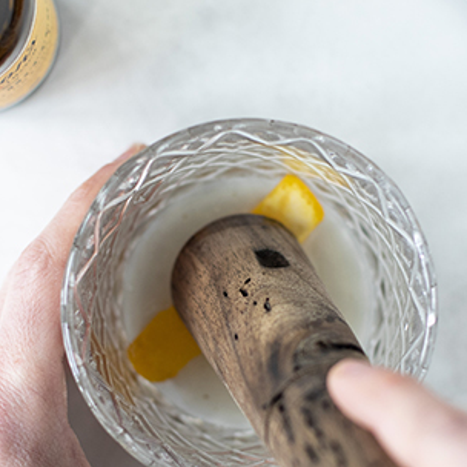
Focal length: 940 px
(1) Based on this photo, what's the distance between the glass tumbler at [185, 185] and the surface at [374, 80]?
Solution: 7.7 centimetres.
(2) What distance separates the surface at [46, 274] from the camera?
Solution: 23.0 centimetres.
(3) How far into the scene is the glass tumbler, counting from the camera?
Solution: 22.2 centimetres.
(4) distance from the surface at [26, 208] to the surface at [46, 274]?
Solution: 4.4 centimetres.
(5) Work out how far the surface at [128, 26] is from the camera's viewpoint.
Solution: 26.8 centimetres.
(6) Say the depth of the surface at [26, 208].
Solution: 26.7 centimetres.
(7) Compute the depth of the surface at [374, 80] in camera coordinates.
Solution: 26.9 centimetres.
